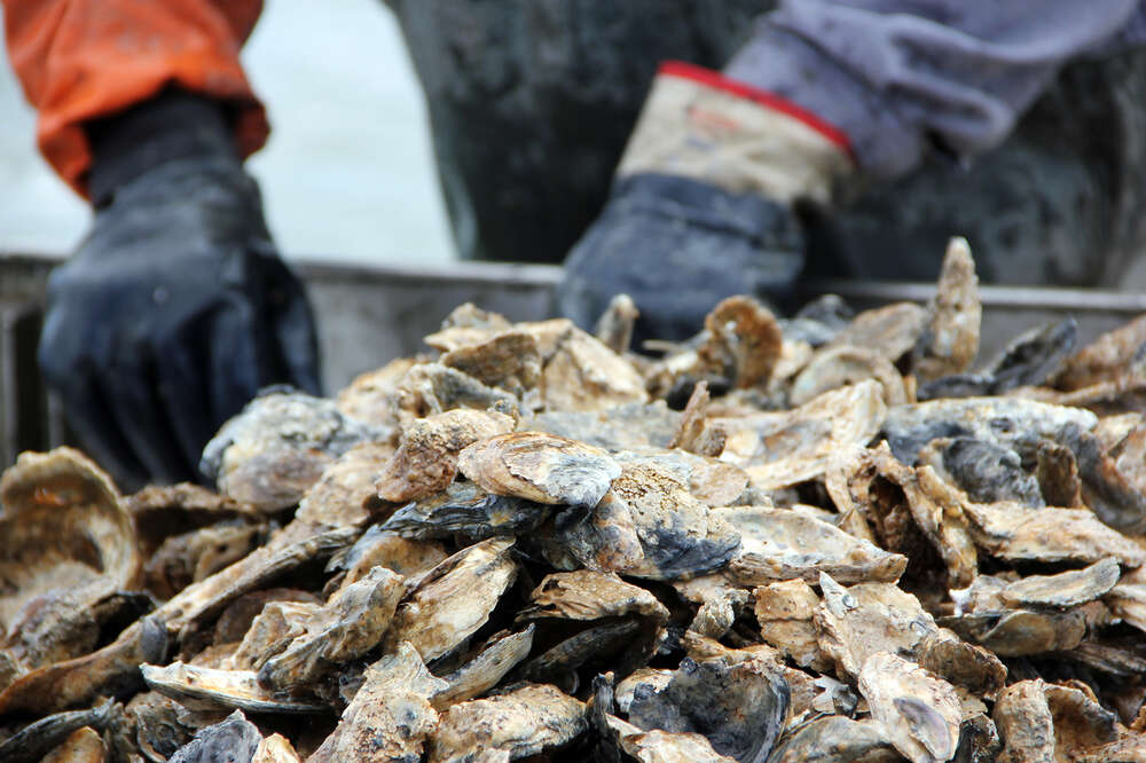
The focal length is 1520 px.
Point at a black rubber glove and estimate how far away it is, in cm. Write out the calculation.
Pixel: (170, 295)
Endpoints: (156, 480), (183, 95)
Span in pixels = √((183 − 156)² + (480 − 95)²) = 386 px
Real span ≈ 23.4 cm
Distance = focal length × real span ÷ span in pixels = 1520 × 23.4 ÷ 386 = 92.1 cm
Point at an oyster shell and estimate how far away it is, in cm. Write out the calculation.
Pixel: (979, 423)
Endpoints: (882, 427), (1096, 416)
Span in pixels = √((1096 − 882)² + (427 − 416)²) = 214 px
Real span ≈ 8.1 cm
Distance = focal length × real span ÷ span in pixels = 1520 × 8.1 ÷ 214 = 57.5 cm
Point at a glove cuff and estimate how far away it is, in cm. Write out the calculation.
Pixel: (734, 139)
Endpoints: (642, 116), (853, 168)
Span in pixels = √((853 − 642)² + (168 − 116)²) = 217 px
Real span ≈ 13.4 cm
Distance = focal length × real span ÷ span in pixels = 1520 × 13.4 ÷ 217 = 93.9 cm
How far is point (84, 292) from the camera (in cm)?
90.9
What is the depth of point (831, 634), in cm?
46.9
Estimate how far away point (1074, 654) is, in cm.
50.0
